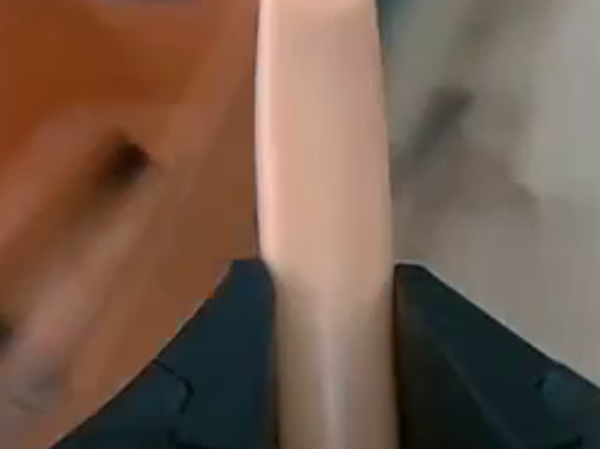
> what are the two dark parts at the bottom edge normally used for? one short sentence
They are gripper jaws, used for grasping things.
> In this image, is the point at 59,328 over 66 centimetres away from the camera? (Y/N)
N
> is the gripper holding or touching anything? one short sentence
The gripper is holding a smooth, pale peach object between its dark jaws.
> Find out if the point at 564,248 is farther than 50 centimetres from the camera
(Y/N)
N
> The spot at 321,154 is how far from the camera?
10 centimetres
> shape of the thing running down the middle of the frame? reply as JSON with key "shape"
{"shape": "long straight bar"}
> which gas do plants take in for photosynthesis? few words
Carbon dioxide
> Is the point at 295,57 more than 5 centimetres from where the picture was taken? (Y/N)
Y
